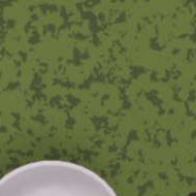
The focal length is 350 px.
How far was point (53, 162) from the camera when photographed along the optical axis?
0.250 metres

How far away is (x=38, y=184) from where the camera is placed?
277 mm

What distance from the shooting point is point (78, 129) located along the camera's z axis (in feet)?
0.920

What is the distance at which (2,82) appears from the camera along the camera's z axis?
26.3 centimetres

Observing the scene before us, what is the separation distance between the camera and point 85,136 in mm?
282

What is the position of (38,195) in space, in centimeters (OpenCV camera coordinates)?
(-4.8, 7.9, 27.9)

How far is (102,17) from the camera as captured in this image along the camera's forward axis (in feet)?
0.886

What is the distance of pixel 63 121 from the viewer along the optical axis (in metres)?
0.277

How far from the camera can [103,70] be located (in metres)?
0.277

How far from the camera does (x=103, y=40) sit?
0.895 feet
